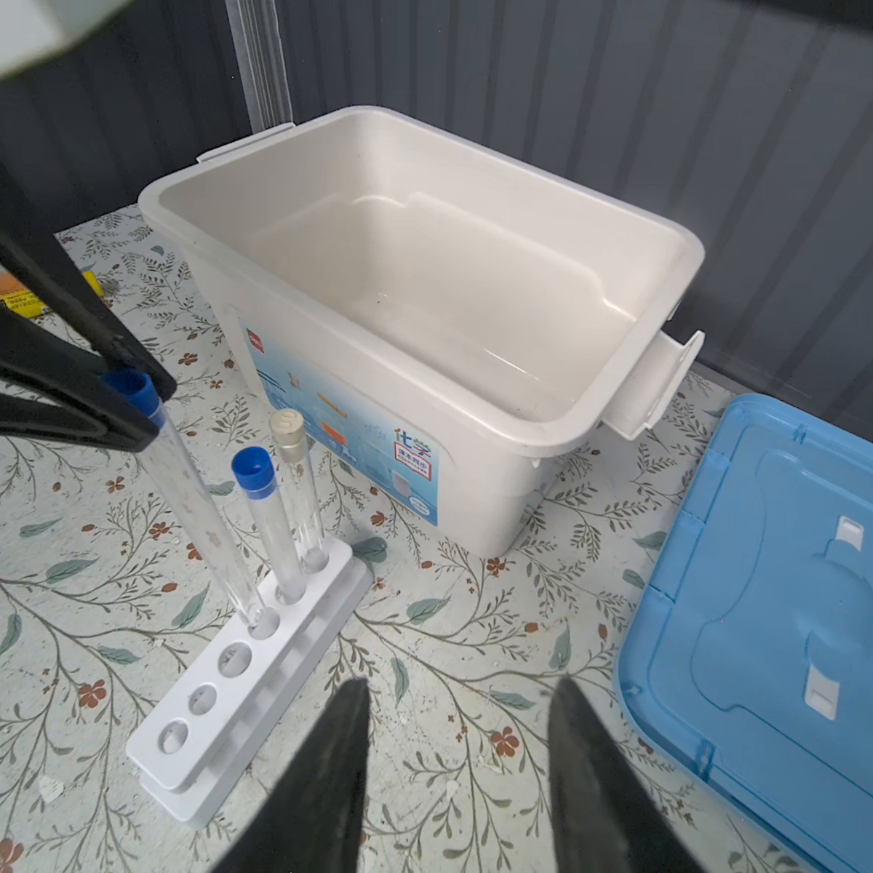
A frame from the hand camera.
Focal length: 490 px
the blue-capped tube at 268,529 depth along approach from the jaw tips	13 cm
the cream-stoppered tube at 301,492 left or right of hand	Left
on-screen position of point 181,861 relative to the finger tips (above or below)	Below
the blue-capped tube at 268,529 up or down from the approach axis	Down
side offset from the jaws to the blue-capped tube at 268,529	9 cm left
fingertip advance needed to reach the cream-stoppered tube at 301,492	15 cm
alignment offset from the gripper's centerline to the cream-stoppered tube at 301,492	8 cm left, 5 cm down
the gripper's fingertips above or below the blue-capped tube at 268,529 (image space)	Below
